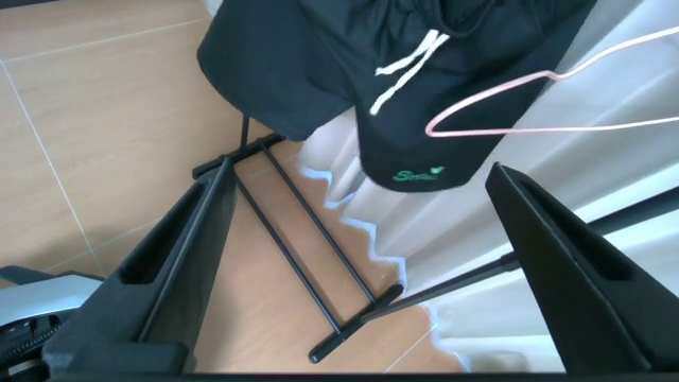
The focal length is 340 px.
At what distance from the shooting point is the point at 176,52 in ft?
4.739

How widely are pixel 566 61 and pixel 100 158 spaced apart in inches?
52.48

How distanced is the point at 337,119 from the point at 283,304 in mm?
636

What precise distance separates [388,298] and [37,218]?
1154 millimetres

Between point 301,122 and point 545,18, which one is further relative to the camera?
point 301,122

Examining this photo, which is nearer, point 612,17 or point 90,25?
point 612,17

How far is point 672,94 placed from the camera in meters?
0.447

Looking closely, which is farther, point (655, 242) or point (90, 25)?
point (90, 25)

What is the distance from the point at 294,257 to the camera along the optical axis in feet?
4.003

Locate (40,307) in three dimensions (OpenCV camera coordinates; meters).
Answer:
(-0.649, 0.248, 0.742)

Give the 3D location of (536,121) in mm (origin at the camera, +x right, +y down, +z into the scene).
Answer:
(359, -130, 605)

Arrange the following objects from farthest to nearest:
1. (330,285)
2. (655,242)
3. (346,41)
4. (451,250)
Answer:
1. (330,285)
2. (451,250)
3. (655,242)
4. (346,41)

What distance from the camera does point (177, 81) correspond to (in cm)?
138.3

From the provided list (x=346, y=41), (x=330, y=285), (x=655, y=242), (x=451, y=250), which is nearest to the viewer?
(x=346, y=41)

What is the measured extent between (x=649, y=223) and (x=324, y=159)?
965 mm

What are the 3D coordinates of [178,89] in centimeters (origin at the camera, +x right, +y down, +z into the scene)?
(-63.4, -42.1, 136.7)

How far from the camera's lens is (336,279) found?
122.7 centimetres

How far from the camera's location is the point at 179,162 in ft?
4.051

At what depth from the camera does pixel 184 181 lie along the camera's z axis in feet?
3.965

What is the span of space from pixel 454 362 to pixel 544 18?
1.137 m

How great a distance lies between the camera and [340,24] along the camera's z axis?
0.438 meters

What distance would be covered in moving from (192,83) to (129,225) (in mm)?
640

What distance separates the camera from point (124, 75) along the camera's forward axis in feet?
4.340
